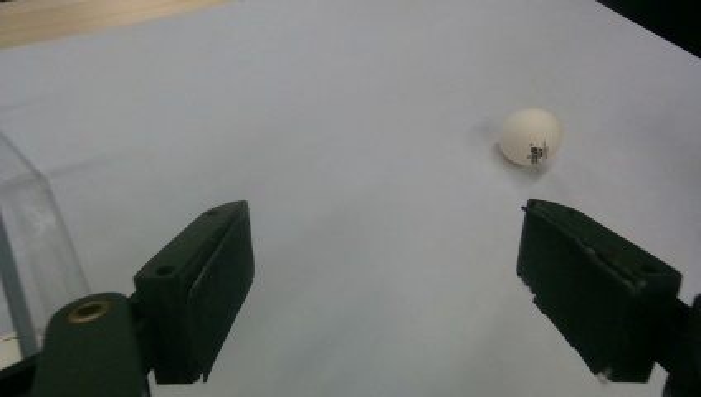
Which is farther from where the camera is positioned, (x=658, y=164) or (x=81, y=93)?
(x=658, y=164)

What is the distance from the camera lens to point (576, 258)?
0.246ft

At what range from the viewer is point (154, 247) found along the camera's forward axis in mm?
187

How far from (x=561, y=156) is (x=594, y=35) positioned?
0.717 feet

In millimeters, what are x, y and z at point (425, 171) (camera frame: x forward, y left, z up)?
(246, -51, 19)

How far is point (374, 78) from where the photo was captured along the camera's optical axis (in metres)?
0.29

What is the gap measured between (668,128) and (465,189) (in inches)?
8.97

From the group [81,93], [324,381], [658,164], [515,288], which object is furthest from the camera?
[658,164]

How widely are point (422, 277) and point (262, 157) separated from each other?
4.85 inches

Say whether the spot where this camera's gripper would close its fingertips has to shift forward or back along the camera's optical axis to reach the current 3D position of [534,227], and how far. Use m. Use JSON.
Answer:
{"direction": "back", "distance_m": 0.025}

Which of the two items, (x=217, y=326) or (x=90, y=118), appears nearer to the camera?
(x=217, y=326)

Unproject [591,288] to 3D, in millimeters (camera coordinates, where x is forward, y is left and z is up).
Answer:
(71, -48, -18)

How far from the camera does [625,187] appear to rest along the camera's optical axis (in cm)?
26.8

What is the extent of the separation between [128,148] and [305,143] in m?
0.11

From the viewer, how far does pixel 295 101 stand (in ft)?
0.86

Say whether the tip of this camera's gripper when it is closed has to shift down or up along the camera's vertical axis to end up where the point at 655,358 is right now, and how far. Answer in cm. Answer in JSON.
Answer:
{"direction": "down", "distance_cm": 2.2}

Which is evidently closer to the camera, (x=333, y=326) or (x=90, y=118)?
(x=333, y=326)

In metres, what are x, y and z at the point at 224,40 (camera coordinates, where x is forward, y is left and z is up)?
(0.289, 0.103, 0.128)

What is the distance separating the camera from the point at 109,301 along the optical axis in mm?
64

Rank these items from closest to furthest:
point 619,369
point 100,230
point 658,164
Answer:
point 619,369
point 100,230
point 658,164

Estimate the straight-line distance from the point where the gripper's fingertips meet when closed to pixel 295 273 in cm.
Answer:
9.3

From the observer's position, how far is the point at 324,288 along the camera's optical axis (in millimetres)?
189

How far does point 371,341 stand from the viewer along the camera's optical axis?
179mm

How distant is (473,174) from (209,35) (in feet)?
0.77

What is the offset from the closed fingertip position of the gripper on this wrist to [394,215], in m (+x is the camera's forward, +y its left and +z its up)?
(0.108, -0.017, -0.003)

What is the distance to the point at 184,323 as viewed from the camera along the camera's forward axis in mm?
64
